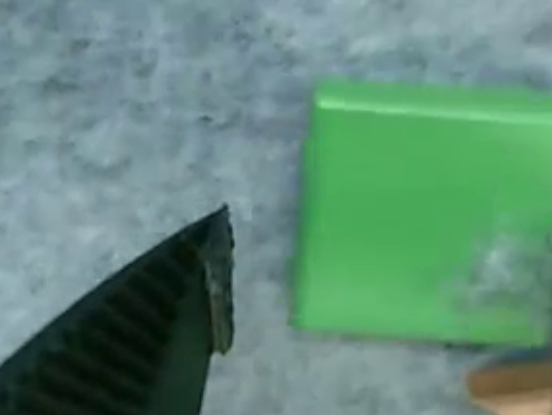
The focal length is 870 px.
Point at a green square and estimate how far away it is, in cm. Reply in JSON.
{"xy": [427, 177], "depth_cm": 11.3}
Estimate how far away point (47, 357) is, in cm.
9.7
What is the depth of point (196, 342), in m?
0.11
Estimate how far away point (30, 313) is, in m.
0.13
